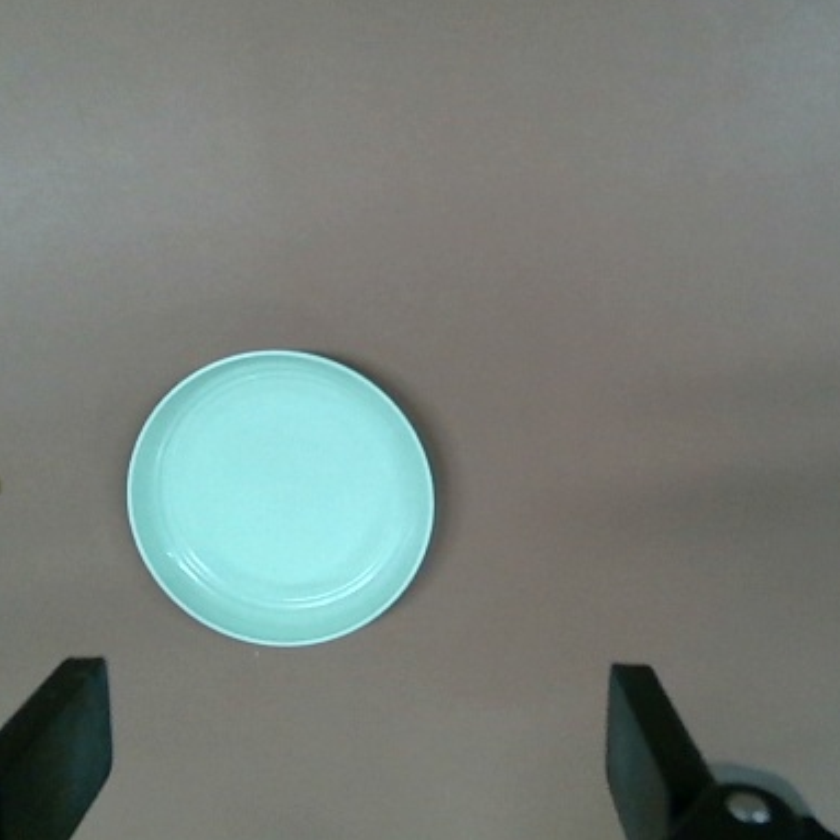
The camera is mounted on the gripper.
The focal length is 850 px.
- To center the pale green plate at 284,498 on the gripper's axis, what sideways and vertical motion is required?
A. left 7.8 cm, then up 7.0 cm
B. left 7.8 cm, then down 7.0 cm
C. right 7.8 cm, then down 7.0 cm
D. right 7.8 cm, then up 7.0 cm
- B
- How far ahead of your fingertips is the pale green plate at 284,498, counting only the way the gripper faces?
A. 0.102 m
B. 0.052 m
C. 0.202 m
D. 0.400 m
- D
